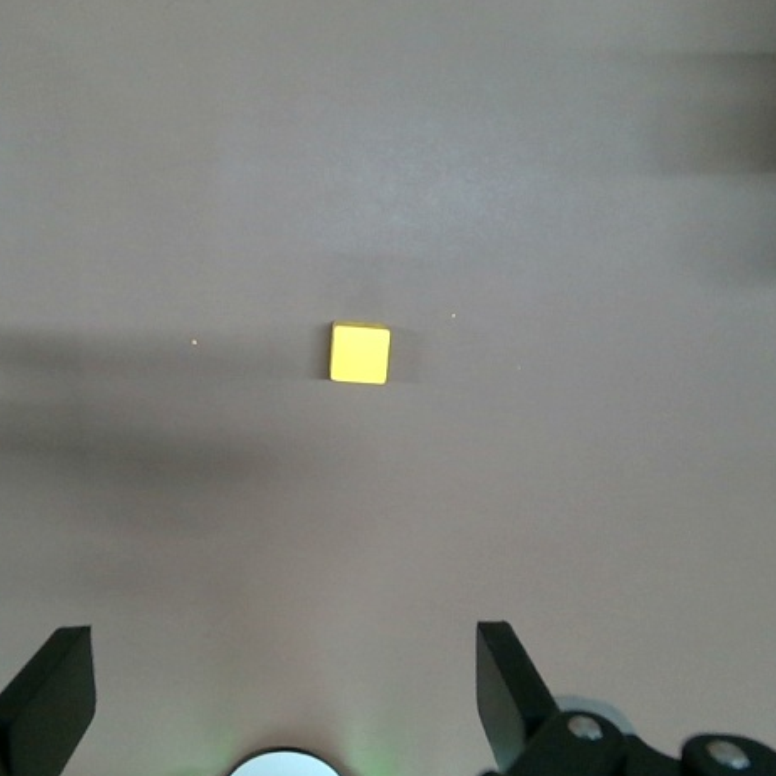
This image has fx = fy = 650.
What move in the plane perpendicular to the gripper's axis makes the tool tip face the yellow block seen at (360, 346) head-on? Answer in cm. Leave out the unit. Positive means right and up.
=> (+4.3, +5.7)
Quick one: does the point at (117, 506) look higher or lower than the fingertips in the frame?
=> higher
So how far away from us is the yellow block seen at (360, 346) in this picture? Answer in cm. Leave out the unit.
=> 57.8
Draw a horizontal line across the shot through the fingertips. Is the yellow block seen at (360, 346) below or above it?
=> above
